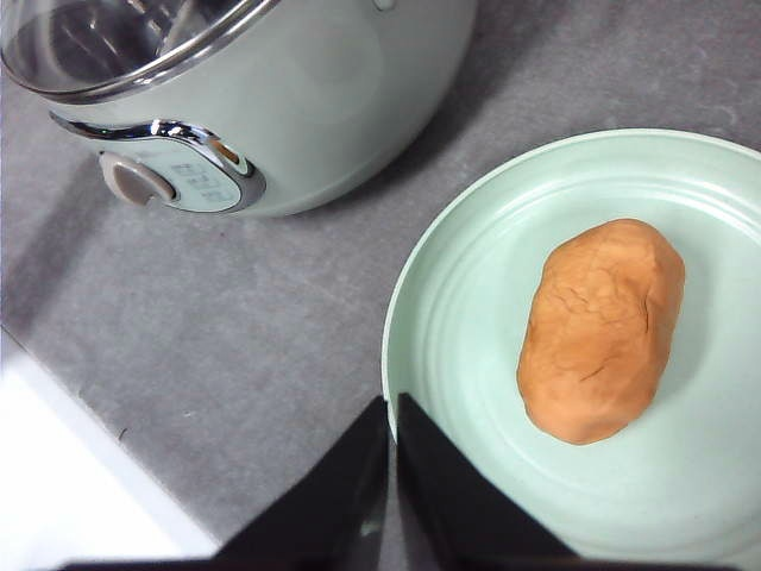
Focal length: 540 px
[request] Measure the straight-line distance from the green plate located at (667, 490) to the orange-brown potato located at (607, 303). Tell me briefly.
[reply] Close to 8.3 cm.
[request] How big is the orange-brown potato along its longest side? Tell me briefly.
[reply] Around 8.8 cm long.
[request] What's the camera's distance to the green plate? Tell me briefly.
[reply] 21.4 cm from the camera.
